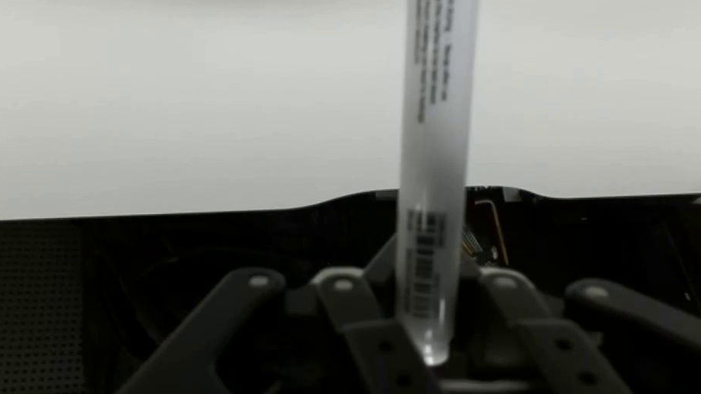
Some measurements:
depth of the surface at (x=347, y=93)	14.8 in
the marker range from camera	4.7 in
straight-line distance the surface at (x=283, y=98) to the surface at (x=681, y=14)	9.8 in
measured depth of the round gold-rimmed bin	not in the image
